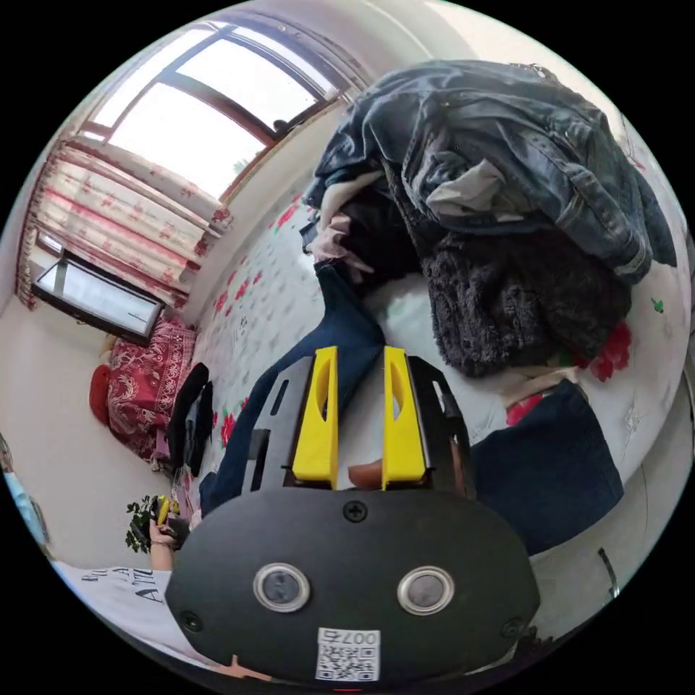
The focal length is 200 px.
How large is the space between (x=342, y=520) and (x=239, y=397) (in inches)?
29.23

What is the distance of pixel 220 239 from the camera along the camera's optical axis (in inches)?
49.29

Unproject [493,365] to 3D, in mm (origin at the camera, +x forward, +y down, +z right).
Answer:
(217, 13, 181)

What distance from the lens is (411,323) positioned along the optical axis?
349mm

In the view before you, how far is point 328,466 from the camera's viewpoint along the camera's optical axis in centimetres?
6.1

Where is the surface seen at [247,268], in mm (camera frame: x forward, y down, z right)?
(1135, -550, -647)

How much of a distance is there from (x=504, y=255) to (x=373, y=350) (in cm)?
25.1

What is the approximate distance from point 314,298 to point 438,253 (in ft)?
1.208

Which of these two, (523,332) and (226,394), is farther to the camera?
(226,394)

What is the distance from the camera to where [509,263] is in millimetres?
191

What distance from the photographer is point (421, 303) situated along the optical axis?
0.350m

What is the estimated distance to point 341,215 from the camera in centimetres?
37.8

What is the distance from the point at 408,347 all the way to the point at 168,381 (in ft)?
5.500

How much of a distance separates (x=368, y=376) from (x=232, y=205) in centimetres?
164.8

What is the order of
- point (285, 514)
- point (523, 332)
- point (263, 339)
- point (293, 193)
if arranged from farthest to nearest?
point (293, 193), point (263, 339), point (523, 332), point (285, 514)

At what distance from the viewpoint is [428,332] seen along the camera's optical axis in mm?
324

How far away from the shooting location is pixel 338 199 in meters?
0.358

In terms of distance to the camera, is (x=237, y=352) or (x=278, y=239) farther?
(x=278, y=239)

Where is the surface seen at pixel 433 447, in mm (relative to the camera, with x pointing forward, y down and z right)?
(65, 33, 30)

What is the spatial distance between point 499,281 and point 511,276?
0.018m

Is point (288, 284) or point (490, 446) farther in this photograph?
point (288, 284)

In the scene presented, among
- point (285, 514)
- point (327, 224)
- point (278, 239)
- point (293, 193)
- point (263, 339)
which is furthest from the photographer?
point (293, 193)

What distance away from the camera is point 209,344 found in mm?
1154
